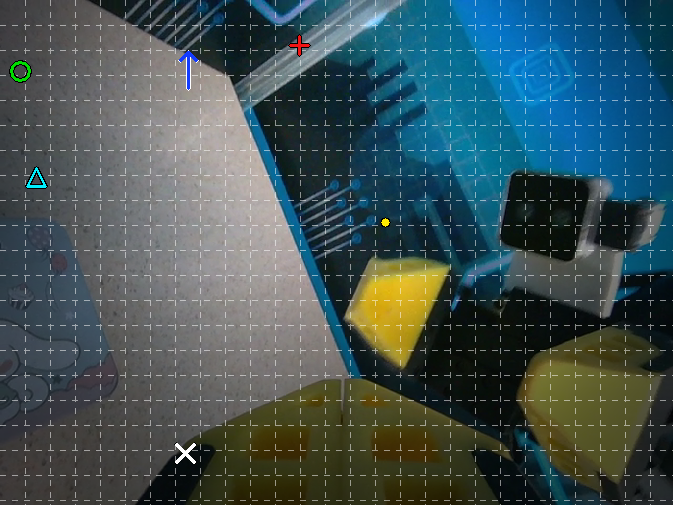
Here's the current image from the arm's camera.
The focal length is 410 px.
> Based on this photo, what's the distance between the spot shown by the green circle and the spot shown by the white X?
~48.7 cm
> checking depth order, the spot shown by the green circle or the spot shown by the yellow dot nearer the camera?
The spot shown by the green circle
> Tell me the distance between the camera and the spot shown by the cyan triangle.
~36.5 cm
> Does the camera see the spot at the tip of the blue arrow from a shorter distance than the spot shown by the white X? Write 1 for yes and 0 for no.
0
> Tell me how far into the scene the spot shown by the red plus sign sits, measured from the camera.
~76.4 cm
